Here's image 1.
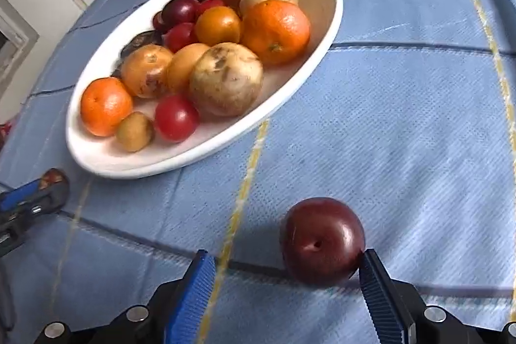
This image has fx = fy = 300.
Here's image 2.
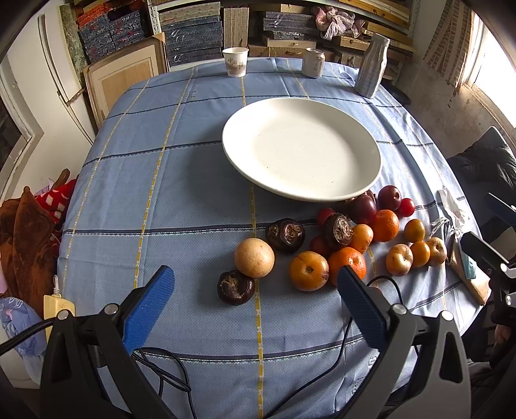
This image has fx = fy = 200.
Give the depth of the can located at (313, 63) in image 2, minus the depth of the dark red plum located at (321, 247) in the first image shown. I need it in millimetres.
316 mm.
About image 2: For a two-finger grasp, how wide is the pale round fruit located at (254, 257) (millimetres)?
44 mm.
